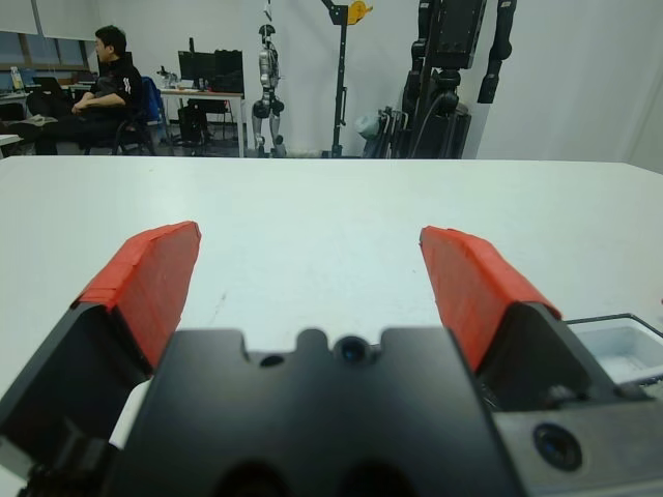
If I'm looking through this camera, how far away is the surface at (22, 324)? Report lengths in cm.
20.8
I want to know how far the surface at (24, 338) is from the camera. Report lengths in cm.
19.9
